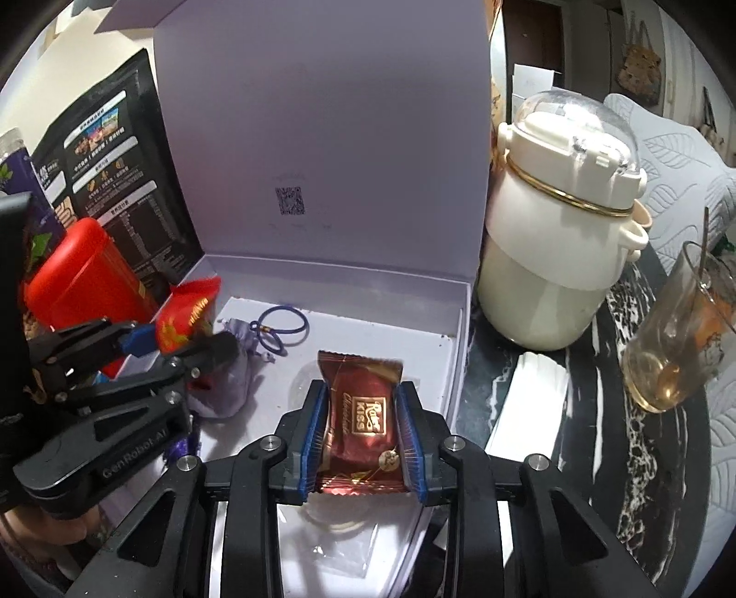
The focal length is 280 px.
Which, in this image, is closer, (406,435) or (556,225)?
(406,435)

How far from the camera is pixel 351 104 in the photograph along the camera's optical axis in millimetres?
109

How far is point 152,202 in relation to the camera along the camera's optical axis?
19.2 cm

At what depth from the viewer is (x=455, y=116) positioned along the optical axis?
9.8 centimetres

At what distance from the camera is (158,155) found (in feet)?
0.562

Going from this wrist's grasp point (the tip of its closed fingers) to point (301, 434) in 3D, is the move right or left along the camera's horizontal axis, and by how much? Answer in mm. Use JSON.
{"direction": "left", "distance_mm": 20}

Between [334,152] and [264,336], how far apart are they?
0.152 metres

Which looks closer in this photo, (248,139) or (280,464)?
(280,464)

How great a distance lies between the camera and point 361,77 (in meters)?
0.097

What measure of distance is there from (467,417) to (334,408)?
0.324ft

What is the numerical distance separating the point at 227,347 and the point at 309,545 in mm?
126

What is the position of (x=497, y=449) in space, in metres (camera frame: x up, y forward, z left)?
(-0.073, 0.128, -0.073)

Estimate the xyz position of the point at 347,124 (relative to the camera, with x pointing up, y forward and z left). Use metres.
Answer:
(0.094, 0.117, 0.008)

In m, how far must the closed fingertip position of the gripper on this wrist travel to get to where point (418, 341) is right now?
0.080

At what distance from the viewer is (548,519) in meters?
0.041

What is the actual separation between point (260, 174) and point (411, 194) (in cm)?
9.4

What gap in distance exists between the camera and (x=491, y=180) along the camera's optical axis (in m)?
0.141

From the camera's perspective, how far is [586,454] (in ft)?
0.411

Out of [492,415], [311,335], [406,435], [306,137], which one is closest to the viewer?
[406,435]

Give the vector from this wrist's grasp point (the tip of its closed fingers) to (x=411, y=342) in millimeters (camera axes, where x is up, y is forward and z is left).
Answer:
(16, 69, -33)

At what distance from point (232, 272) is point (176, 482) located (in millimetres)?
203

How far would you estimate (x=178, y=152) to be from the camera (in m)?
0.156

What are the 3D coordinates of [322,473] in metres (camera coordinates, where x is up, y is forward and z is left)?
(-0.058, 0.091, 0.015)

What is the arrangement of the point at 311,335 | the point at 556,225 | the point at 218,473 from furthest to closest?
the point at 311,335 → the point at 556,225 → the point at 218,473

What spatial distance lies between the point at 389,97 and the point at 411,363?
0.160 metres

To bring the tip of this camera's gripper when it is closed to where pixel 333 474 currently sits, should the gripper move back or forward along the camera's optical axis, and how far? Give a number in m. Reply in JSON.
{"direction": "back", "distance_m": 0.039}

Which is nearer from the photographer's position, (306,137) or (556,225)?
(556,225)
